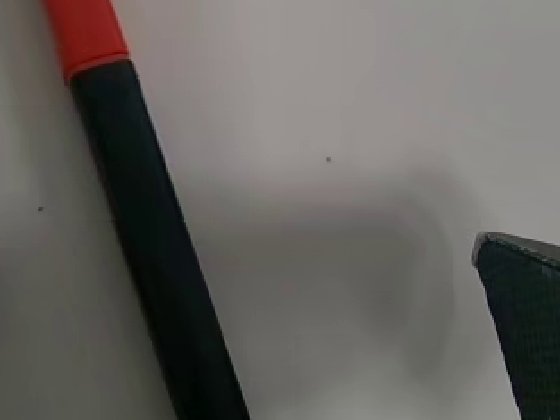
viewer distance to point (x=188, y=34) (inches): 4.4
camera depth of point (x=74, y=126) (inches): 4.1
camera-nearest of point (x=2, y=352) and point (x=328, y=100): point (x=2, y=352)
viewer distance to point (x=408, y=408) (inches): 4.3
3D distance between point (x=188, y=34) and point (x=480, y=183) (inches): 2.1
